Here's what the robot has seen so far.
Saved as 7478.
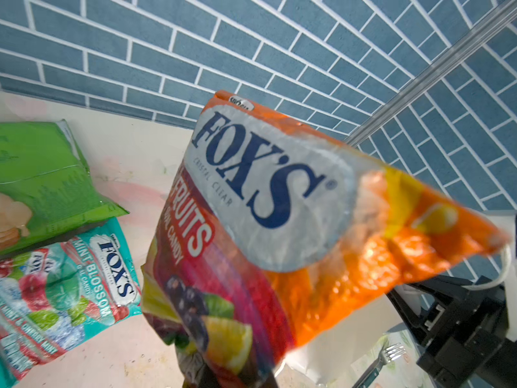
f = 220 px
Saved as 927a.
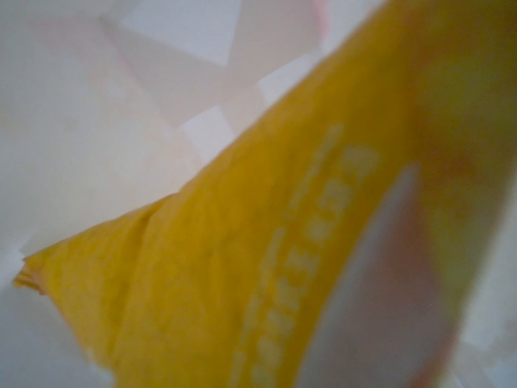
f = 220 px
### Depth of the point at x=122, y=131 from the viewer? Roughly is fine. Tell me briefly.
Approximately 215 mm.

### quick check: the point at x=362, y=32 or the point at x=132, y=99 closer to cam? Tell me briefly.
The point at x=362, y=32.

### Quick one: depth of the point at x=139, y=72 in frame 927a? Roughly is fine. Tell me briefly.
It's 277 mm away.

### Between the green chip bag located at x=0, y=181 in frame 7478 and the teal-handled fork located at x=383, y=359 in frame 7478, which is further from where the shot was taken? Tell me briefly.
The more distant is the teal-handled fork.

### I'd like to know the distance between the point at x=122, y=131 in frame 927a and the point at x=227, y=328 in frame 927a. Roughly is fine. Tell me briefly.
Looks like 226 mm.

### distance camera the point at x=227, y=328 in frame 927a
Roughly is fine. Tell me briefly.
About 59 mm.

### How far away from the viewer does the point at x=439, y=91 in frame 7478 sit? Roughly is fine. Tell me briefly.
Roughly 660 mm from the viewpoint.

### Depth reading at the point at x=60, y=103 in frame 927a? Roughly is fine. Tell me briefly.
Roughly 179 mm from the viewpoint.

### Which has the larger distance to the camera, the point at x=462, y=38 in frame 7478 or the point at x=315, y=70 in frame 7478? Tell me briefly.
The point at x=462, y=38 in frame 7478 is farther.

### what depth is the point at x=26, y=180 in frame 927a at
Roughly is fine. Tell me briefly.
I'd say 136 mm.

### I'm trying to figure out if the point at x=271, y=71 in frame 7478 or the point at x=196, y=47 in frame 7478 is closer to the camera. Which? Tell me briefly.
The point at x=196, y=47 in frame 7478 is closer to the camera.

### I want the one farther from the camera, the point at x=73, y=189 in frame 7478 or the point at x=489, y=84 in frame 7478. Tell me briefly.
The more distant is the point at x=489, y=84 in frame 7478.

